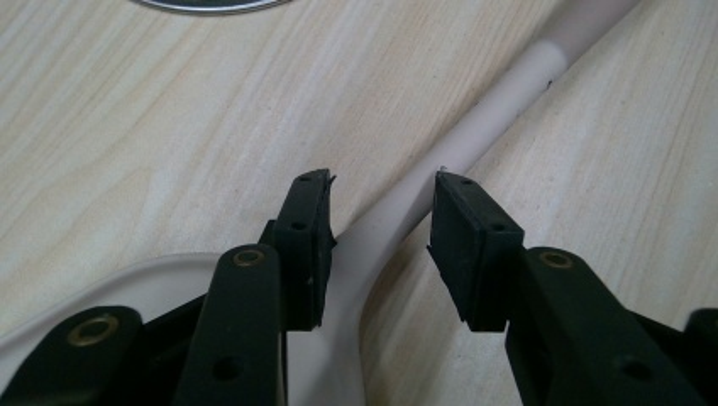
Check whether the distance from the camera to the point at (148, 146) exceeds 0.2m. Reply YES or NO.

NO

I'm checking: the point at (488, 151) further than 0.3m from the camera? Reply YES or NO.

NO

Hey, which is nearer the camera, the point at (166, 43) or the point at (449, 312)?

The point at (449, 312)

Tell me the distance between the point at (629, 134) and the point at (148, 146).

0.171m

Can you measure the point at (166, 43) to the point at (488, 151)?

0.127m

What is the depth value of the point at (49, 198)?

0.125m

